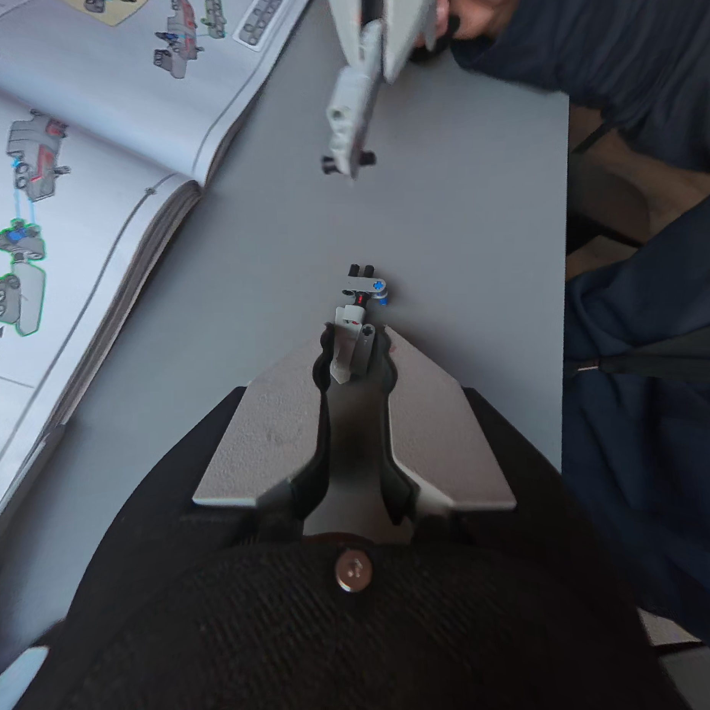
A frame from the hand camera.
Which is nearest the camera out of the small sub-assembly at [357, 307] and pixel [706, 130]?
the small sub-assembly at [357, 307]
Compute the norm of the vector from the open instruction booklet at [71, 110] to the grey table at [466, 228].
0.214 m
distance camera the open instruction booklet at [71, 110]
0.138 m
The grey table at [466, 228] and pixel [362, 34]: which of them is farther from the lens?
the grey table at [466, 228]
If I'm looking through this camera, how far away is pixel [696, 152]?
0.293 m
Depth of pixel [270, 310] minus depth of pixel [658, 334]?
-0.089 m
